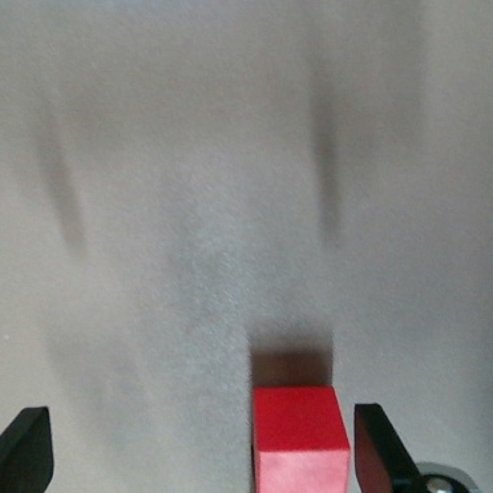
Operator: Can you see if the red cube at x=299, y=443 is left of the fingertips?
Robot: No
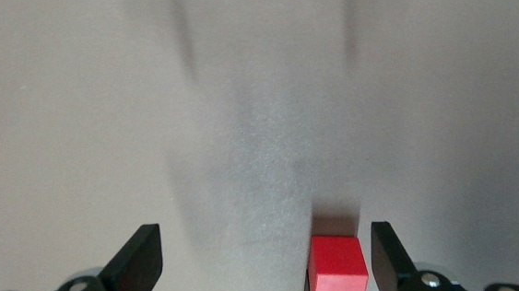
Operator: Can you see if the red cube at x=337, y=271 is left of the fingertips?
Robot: No
